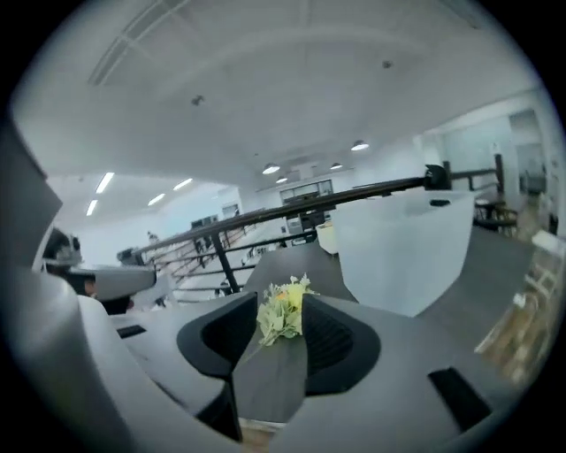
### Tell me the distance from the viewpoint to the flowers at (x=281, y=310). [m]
approx. 0.258 m

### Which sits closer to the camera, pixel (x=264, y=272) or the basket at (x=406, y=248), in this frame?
the basket at (x=406, y=248)

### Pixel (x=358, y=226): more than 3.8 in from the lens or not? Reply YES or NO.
YES

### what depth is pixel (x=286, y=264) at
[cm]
approx. 62.7 cm

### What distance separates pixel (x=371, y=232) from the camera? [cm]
approx. 18.8 cm

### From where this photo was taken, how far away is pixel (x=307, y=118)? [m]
approx. 3.404 m

